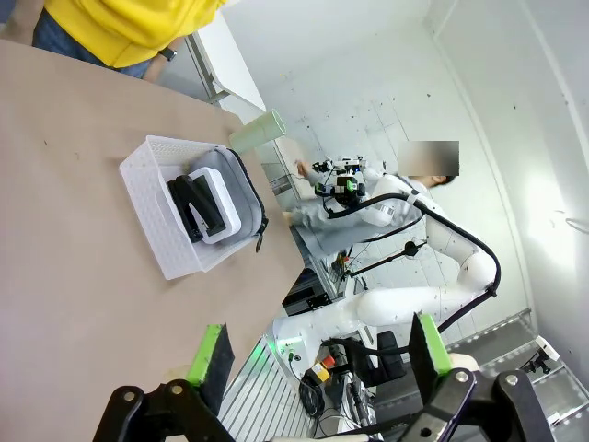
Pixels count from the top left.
Q: Figure out whether the basket at (159,242) or the spot at (399,68) is nearer the camera.
A: The basket at (159,242).
Q: Taking depth into account, what's the distance between the cup at (259,130) and the spot at (399,68)? Give it in m.
A: About 2.85 m.
Q: Please determine whether the stapler at (198,209) is closer to the camera than the cup at (259,130). Return a boolean.
A: True
Q: In the actual world, the basket at (159,242) is how far from the stapler at (198,209)? Give it in m.
A: About 0.12 m.
Q: What's the distance to the spot at (549,56) from the camera position? Give it in m.
A: About 1.55 m.
Q: The spot at (395,14) — depth? Give it in m.
A: About 2.68 m.
Q: Looking at this photo, is the spot at (396,165) farther from the camera than the spot at (114,386)? Return a boolean.
A: True
